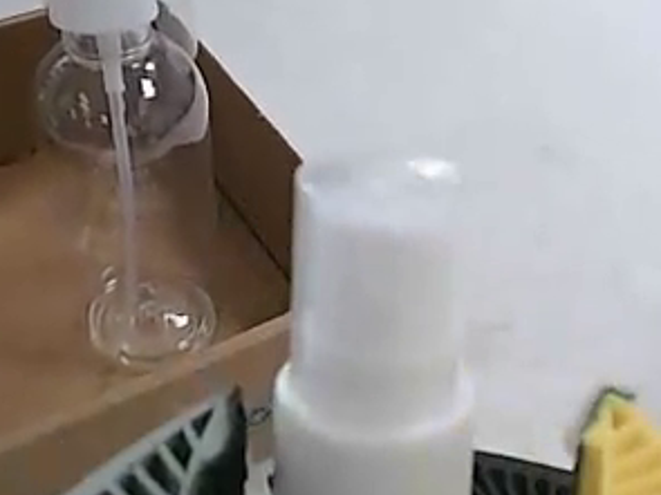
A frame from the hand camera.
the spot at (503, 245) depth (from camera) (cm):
33.3
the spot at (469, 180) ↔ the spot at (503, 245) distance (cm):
3.3
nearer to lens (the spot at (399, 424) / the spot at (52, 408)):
spot at (399, 424)
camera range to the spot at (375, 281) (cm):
10.4
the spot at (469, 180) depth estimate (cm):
35.6
